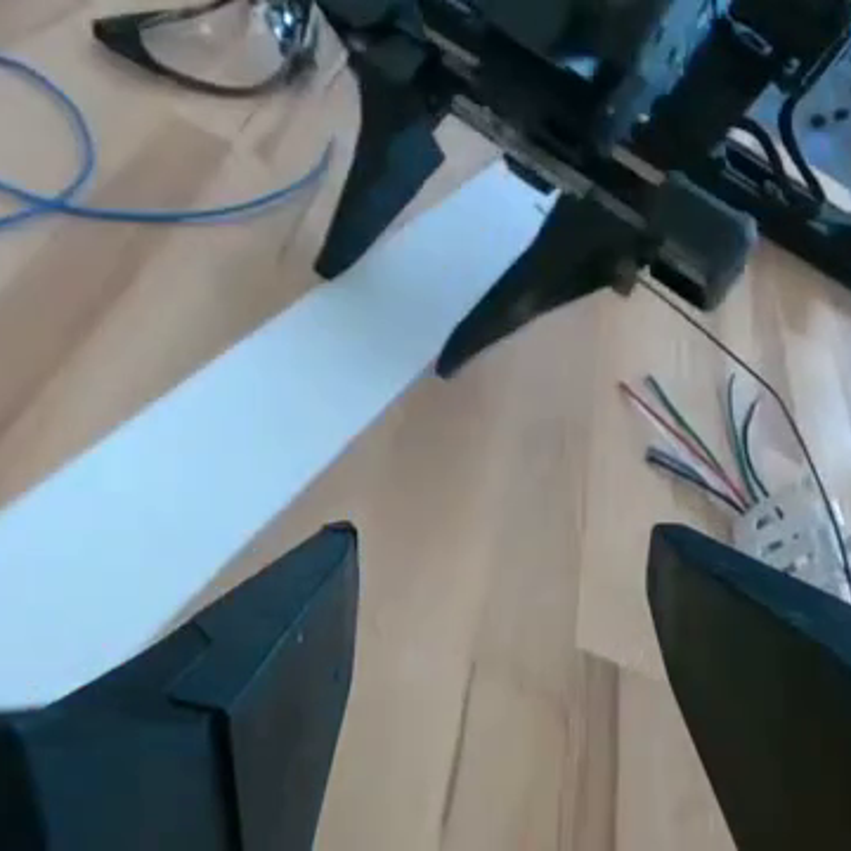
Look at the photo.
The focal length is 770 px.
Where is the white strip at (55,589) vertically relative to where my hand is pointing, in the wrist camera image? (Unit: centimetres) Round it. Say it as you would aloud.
five centimetres down
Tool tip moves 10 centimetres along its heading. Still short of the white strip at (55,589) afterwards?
no
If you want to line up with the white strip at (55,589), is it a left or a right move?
left
